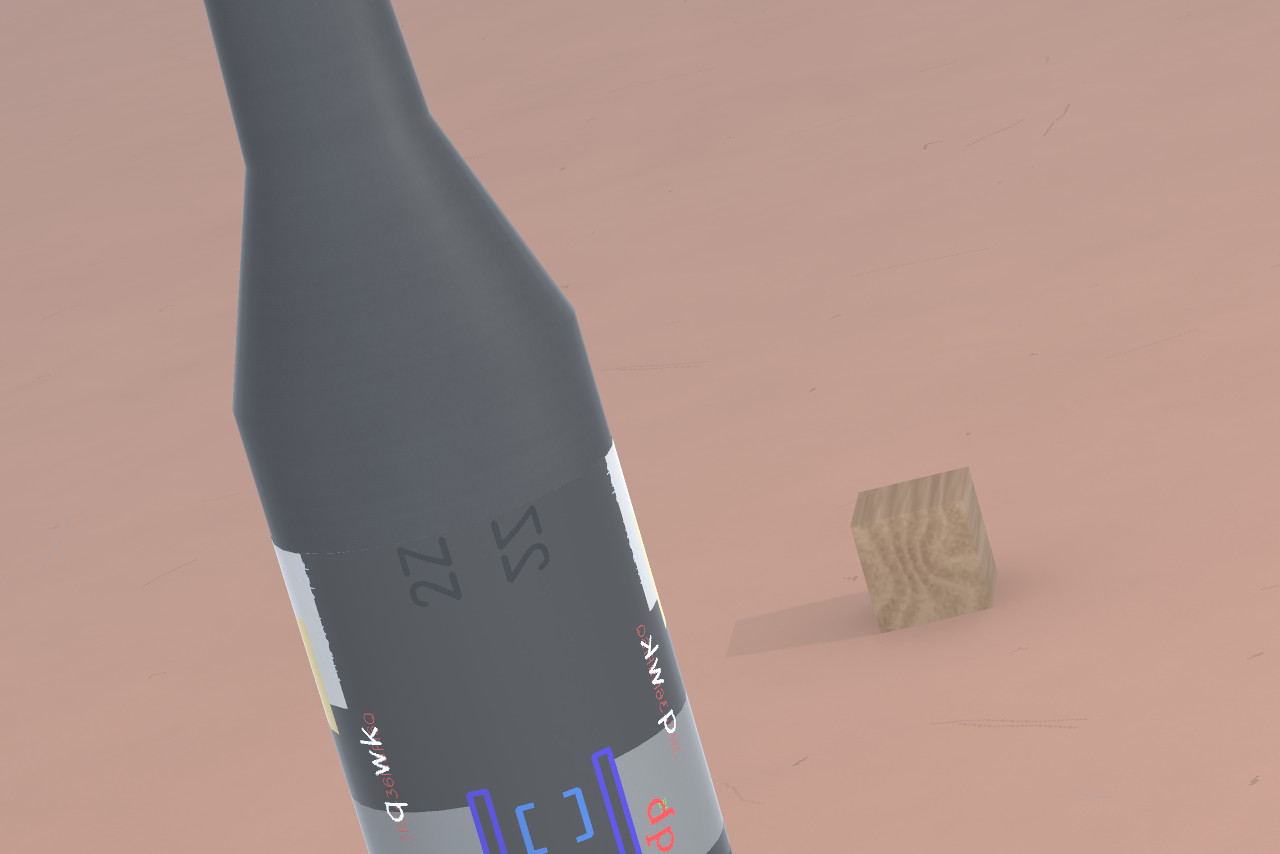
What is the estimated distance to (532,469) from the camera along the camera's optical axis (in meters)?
0.843

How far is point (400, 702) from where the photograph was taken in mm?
850

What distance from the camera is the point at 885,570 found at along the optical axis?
1109 mm

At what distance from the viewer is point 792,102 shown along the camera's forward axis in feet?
5.582

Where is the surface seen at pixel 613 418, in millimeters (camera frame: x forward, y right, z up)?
(1361, -7, 2)

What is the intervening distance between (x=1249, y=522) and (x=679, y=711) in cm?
27.9

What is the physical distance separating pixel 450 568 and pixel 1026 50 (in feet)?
2.831

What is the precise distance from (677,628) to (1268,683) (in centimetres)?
18.8

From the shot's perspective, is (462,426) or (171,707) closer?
(462,426)

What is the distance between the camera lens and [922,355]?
1334 millimetres

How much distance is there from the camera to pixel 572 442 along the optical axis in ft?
2.787

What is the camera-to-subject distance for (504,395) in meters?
0.839

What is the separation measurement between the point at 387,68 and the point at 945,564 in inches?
11.84

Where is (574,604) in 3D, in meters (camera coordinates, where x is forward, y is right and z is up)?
(0.849, -0.011, -0.029)

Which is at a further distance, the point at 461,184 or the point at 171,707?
the point at 171,707

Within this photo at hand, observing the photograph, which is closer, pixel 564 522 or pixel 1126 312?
pixel 564 522

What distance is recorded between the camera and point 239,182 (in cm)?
184.0
